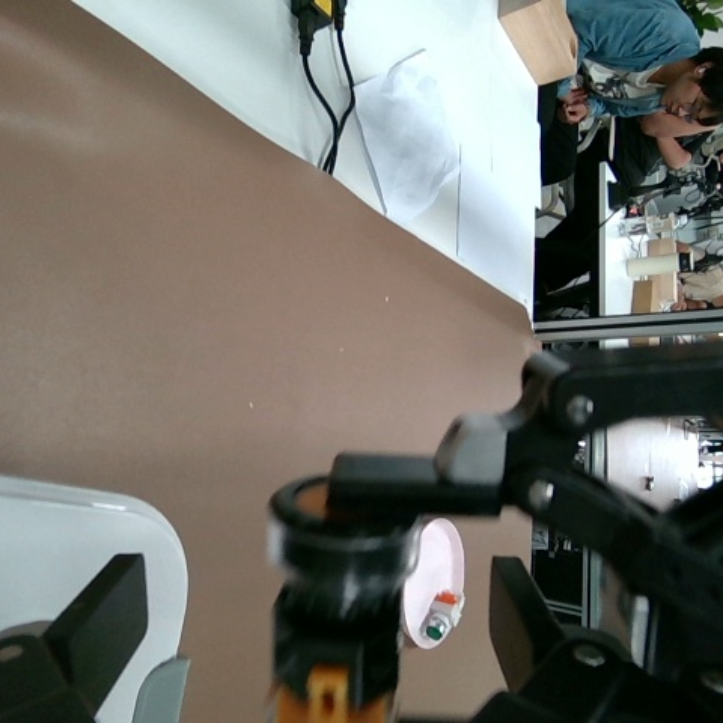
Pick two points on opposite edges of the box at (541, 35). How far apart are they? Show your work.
Actual size: about 11.9 cm
Opposite edges: (514, 45), (571, 26)
Size in the image = sqrt((571 - 514)^2 + (45 - 26)^2) = 60 px
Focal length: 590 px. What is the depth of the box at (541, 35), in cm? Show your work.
Distance = focal length * actual size / size in the image = 590 * 11.9 / 60 = 117.0 cm
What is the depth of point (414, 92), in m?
0.867
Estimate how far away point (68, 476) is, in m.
0.435
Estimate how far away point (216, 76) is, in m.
0.571
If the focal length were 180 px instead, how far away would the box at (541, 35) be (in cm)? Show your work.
Distance = focal length * actual size / size in the image = 180 * 11.9 / 60 = 35.7 cm
